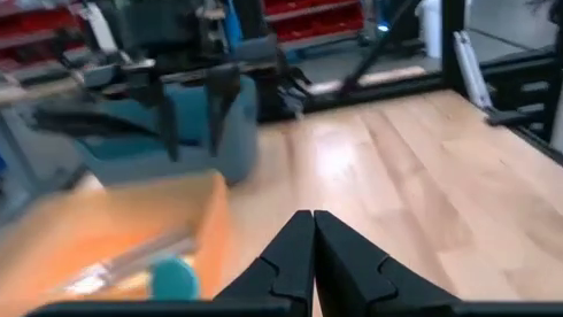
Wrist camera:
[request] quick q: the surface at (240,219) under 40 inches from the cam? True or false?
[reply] True
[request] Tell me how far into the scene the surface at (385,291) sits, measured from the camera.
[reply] The camera is 2.4 inches from the surface at (385,291).
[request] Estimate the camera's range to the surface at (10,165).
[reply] 113.3 inches, roughly.
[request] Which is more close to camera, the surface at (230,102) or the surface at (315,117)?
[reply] The surface at (230,102).
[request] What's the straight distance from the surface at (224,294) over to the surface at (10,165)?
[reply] Looks like 138.6 inches.
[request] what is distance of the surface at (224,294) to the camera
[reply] I'd estimate 2.5 inches.
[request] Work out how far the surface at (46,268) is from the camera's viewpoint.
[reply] About 18.3 inches.
